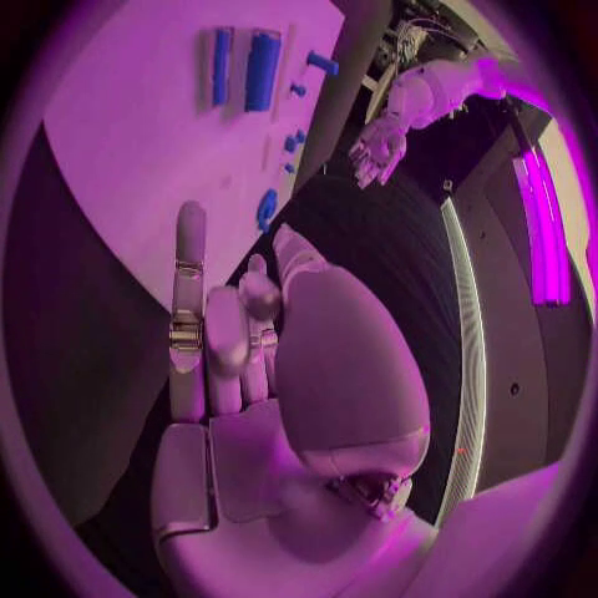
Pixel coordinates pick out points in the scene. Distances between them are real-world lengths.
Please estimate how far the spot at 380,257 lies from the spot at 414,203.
115.8 centimetres

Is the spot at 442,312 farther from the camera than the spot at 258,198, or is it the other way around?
the spot at 442,312

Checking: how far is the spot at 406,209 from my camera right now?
139.4 centimetres

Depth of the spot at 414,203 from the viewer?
153.2 centimetres

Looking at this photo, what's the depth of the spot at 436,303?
115.7 centimetres

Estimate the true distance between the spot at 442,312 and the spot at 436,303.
11.9 centimetres

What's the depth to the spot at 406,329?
93.1 centimetres

